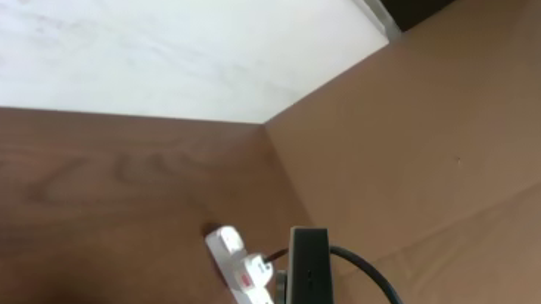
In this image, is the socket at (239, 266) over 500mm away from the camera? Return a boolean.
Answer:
True
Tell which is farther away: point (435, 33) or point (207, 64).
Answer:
point (435, 33)
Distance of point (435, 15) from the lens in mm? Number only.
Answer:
1016
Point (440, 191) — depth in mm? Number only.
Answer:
1001
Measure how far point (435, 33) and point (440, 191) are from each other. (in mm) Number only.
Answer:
337
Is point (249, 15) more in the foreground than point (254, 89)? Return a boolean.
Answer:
True
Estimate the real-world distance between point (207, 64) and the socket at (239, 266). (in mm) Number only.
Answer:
300
